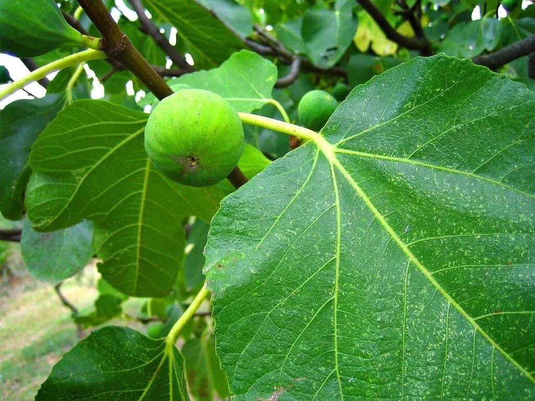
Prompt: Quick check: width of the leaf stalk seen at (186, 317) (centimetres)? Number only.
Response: 0.5

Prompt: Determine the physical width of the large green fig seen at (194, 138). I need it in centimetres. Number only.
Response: 4.3

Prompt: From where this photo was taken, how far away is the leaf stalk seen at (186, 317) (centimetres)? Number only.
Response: 31.9

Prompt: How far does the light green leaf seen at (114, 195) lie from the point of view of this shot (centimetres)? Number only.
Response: 38.5

